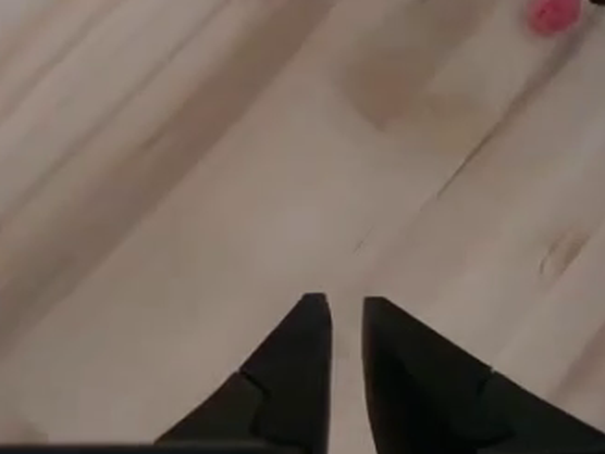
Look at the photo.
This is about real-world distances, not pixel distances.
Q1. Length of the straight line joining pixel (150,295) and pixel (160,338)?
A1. Going straight from pixel (150,295) to pixel (160,338) covers 23 mm.

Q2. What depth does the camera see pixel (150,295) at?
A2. Seen from the camera, pixel (150,295) lies at a depth of 319 mm.

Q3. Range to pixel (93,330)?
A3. From where the picture was taken, pixel (93,330) is about 313 mm away.

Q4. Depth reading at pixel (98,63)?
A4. Pixel (98,63) appears at a camera distance of 319 mm.

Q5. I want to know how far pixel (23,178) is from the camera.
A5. Measured from the camera, pixel (23,178) is 308 mm away.

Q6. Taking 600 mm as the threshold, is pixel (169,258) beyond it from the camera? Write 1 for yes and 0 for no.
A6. 0

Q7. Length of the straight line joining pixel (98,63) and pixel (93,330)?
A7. Taking depth into account, pixel (98,63) and pixel (93,330) are 142 mm apart.

